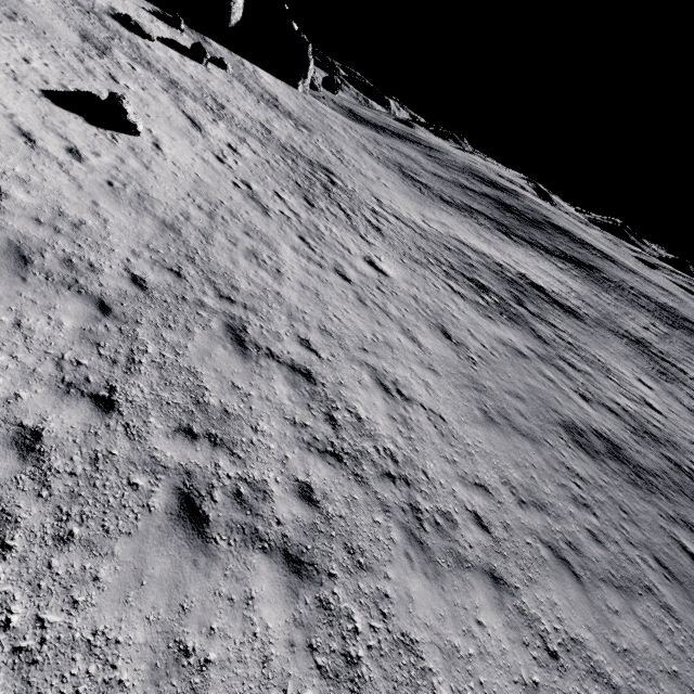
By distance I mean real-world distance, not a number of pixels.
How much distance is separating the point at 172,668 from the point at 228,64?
41.4 meters

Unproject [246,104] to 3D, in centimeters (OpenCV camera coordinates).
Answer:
(-799, -1931, 2764)

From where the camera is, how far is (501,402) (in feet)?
40.3

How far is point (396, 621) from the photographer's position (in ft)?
17.8

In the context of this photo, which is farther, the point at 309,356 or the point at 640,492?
the point at 640,492

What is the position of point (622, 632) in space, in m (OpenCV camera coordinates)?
(5.85, 6.06, 7.36)

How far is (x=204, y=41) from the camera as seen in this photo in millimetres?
34531

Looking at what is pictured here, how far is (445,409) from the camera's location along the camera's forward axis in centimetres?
1038

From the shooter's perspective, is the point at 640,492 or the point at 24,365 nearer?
the point at 24,365

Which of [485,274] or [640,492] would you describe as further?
[485,274]

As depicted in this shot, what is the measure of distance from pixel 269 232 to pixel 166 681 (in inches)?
485

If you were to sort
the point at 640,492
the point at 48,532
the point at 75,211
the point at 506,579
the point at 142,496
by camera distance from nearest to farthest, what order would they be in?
1. the point at 48,532
2. the point at 142,496
3. the point at 506,579
4. the point at 75,211
5. the point at 640,492

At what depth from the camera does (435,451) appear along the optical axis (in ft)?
28.7

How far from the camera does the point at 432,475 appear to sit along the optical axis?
318 inches

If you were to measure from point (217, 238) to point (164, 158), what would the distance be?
4.78 metres

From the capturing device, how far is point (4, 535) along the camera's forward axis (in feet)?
13.0

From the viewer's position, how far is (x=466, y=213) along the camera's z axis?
4128cm

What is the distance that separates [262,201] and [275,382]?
10334mm

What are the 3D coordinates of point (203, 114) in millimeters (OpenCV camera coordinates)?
(-7977, -12914, 19266)

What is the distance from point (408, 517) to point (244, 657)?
3649 mm

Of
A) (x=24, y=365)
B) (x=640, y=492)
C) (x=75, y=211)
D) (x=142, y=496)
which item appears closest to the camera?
(x=142, y=496)

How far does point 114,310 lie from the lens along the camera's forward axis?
6.85m

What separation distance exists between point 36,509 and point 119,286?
15.2 ft
